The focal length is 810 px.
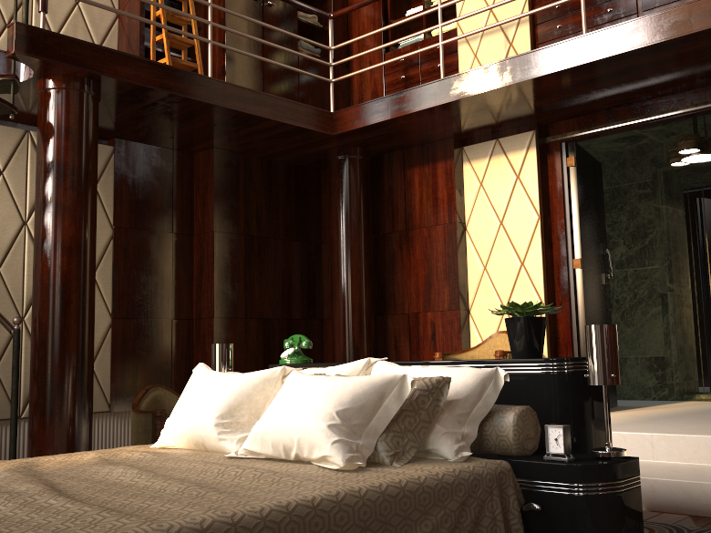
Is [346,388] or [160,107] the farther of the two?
[160,107]

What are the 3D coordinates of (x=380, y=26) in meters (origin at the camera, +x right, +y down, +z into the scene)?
(0.20, -1.92, 6.41)

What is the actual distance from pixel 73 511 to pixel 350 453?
2.55 feet

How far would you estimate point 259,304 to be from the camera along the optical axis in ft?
19.6

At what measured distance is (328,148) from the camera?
5.90 m

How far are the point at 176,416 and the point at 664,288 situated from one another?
469cm

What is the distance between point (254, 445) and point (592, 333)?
1068 millimetres

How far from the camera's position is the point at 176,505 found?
1748mm

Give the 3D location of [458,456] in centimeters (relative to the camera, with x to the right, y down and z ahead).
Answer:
(30, 55, 235)

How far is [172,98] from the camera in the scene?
473cm

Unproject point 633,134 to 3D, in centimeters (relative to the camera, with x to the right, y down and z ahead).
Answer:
(211, -100, 604)

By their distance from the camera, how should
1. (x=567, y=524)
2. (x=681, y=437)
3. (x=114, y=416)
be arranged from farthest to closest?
(x=114, y=416) → (x=681, y=437) → (x=567, y=524)

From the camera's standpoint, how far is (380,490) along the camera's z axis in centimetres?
196

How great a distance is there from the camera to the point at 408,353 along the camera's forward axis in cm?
581

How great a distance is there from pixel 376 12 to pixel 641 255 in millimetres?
2884

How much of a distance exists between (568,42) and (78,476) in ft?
11.0

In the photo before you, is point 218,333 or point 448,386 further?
point 218,333

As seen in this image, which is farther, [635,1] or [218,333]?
[218,333]

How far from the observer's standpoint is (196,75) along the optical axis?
4.77 meters

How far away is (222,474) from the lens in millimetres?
2149

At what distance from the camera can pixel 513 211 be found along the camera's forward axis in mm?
5380

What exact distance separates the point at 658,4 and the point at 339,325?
297 cm

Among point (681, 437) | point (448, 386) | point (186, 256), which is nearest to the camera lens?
point (448, 386)
